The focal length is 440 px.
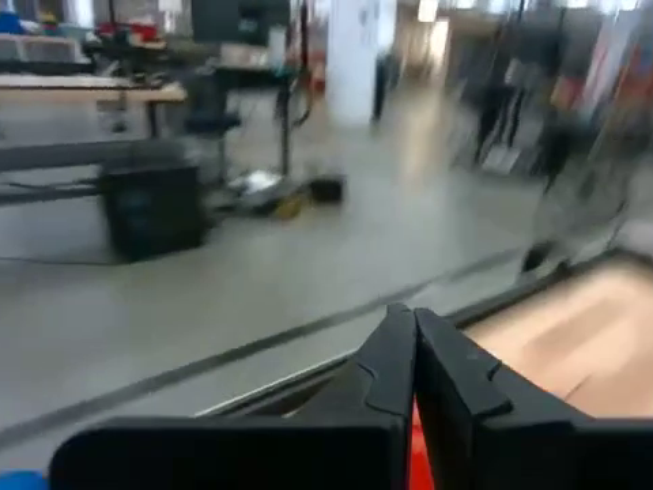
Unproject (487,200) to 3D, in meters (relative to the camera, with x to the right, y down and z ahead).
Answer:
(1.226, -0.336, 3.237)

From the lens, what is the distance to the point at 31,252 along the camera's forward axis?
230.9 cm

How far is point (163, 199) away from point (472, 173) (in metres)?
2.751

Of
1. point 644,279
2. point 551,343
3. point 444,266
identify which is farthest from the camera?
point 444,266

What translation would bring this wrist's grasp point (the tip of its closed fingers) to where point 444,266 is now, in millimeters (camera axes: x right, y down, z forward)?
(608, 92, 2189)

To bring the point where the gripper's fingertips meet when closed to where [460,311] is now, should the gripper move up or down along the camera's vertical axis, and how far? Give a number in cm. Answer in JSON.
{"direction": "down", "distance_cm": 5.9}

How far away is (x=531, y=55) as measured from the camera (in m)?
3.360

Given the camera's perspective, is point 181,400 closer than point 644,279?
No

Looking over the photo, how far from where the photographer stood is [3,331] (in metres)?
1.839

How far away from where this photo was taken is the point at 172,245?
2.266 meters

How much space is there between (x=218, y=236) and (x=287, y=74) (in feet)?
3.276

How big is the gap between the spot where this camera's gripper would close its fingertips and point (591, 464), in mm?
74

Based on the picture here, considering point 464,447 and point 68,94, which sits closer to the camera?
point 464,447

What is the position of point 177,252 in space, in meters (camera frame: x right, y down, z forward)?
(-0.771, 0.040, 2.398)

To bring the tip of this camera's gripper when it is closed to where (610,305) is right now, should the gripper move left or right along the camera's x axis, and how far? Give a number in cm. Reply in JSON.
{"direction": "right", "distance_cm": 36.5}

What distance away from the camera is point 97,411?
4.773ft

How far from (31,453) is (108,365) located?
358mm

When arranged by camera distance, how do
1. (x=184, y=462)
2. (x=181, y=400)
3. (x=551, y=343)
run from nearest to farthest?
(x=184, y=462) → (x=551, y=343) → (x=181, y=400)

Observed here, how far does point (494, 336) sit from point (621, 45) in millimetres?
3472

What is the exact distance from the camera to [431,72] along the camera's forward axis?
13.879 ft

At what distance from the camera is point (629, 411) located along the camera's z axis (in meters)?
0.389

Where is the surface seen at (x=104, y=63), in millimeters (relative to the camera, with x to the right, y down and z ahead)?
(-1012, -834, 2130)

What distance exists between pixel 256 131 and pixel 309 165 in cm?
52.2

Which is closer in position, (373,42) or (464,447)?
(464,447)

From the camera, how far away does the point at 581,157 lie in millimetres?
3295

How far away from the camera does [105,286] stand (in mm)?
2147

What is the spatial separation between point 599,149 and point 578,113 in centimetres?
32.1
